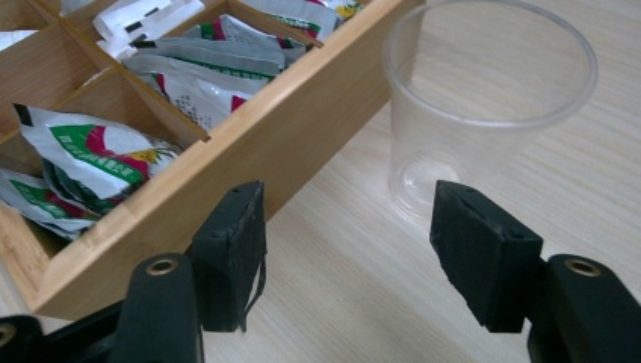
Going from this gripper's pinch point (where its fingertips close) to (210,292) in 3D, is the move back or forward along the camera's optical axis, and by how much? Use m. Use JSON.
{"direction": "back", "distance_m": 0.042}

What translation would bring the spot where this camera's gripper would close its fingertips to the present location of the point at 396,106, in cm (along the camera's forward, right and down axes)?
(1.3, 2.1, -3.5)

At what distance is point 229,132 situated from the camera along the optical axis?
133 millimetres

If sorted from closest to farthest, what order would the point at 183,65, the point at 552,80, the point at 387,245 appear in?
the point at 552,80 → the point at 183,65 → the point at 387,245

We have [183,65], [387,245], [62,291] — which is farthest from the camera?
[387,245]

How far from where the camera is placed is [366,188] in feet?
0.653

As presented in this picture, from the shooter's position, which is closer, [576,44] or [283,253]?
[576,44]

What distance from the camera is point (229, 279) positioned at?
6.9 centimetres

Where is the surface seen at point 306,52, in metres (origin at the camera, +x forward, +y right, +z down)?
(0.157, -0.007, -0.062)

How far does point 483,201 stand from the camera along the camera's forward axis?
0.083m

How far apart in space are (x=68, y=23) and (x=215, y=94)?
10.9 centimetres

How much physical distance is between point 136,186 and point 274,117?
0.060 meters

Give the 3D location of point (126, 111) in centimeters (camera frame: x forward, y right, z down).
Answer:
(17.2, -10.2, -3.7)

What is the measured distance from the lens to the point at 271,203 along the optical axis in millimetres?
183

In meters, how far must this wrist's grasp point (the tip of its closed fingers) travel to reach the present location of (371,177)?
0.093

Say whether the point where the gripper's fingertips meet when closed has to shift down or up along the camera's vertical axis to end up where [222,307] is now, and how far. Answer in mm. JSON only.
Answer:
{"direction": "down", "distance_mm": 21}

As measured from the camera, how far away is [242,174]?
147mm

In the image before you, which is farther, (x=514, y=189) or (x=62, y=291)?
(x=514, y=189)

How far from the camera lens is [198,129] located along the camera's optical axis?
0.442ft

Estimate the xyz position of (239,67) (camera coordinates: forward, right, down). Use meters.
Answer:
(0.152, -0.037, -0.053)

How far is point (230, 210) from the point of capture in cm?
8.0

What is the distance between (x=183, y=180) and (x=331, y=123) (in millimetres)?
91

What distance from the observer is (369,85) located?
19.5 centimetres

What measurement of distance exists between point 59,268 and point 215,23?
0.133 metres

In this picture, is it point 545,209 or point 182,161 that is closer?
point 182,161

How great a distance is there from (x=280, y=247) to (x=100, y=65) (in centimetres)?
14.9

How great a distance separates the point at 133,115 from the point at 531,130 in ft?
0.604
